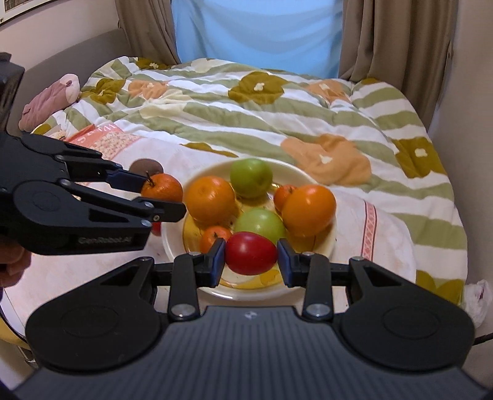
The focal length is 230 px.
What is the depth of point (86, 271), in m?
0.234
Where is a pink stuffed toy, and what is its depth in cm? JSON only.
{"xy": [62, 93], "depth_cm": 78.7}
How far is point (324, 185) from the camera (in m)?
0.596
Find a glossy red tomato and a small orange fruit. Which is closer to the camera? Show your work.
Glossy red tomato: pixel (250, 254), depth ~ 13.1 cm
Small orange fruit: pixel (308, 210), depth ~ 22.3 cm
Comparison: 13.1 < 22.3
Answer: glossy red tomato
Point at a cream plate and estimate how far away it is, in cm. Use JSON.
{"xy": [285, 174], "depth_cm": 31.6}
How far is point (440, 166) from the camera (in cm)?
56.1
